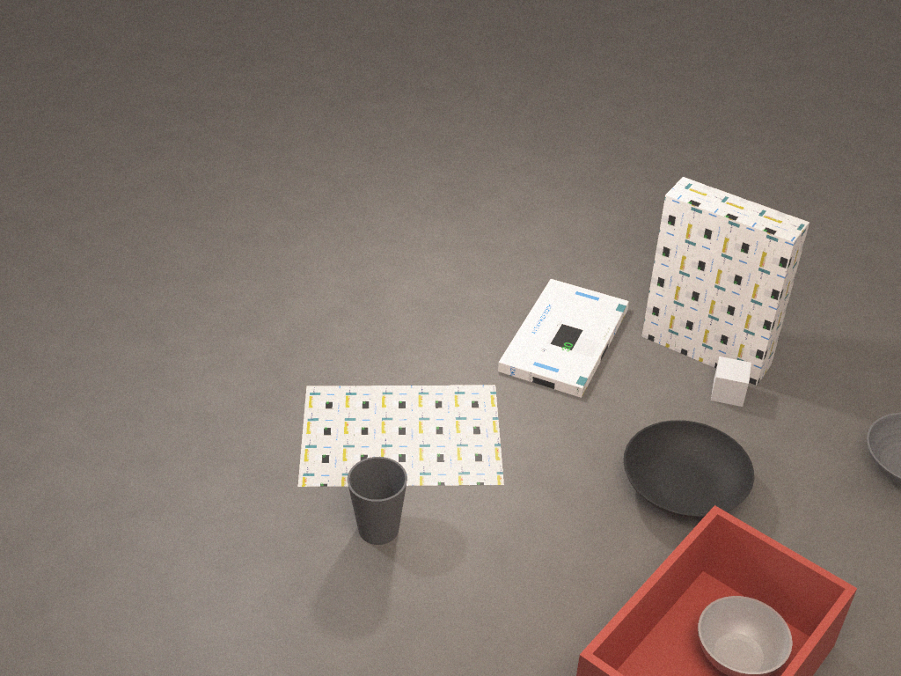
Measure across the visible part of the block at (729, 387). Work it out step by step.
True size ≈ 6.8 cm
Opposite edges: (726, 403), (735, 360)
Size in the image = √((735 − 726)² + (403 − 360)²) = 44 px
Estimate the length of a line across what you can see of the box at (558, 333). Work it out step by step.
True size ≈ 14.6 cm
Opposite edges: (527, 317), (602, 356)
Size in the image = √((602 − 527)² + (356 − 317)²) = 85 px
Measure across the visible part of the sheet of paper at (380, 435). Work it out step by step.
True size ≈ 29.5 cm
Opposite edges: (302, 436), (499, 435)
Size in the image = √((499 − 302)² + (436 − 435)²) = 197 px
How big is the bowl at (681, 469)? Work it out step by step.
True size ≈ 18.2 cm
Opposite edges: (625, 469), (752, 469)
Size in the image = 752 − 625 = 127 px
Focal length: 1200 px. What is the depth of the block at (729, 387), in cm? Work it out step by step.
Distance = focal length × true size ÷ size in the image = 1200 × 6.8 ÷ 44 = 185.5 cm
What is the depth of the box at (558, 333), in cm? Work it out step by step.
Distance = focal length × true size ÷ size in the image = 1200 × 14.6 ÷ 85 = 206.1 cm
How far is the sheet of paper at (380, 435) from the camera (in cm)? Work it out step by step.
Distance = focal length × true size ÷ size in the image = 1200 × 29.5 ÷ 197 = 179.7 cm
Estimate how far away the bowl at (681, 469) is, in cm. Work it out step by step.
Distance = focal length × true size ÷ size in the image = 1200 × 18.2 ÷ 127 = 172.0 cm
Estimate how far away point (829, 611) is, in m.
1.428
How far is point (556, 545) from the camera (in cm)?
164.8
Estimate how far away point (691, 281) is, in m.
1.859
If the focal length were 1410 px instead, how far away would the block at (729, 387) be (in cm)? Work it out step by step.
Distance = focal length × true size ÷ size in the image = 1410 × 6.8 ÷ 44 = 217.9 cm
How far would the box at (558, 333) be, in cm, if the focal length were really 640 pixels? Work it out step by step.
Distance = focal length × true size ÷ size in the image = 640 × 14.6 ÷ 85 = 109.9 cm
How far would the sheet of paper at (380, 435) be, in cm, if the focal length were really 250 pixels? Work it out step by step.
Distance = focal length × true size ÷ size in the image = 250 × 29.5 ÷ 197 = 37.4 cm
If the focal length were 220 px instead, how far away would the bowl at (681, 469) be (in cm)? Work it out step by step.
Distance = focal length × true size ÷ size in the image = 220 × 18.2 ÷ 127 = 31.5 cm
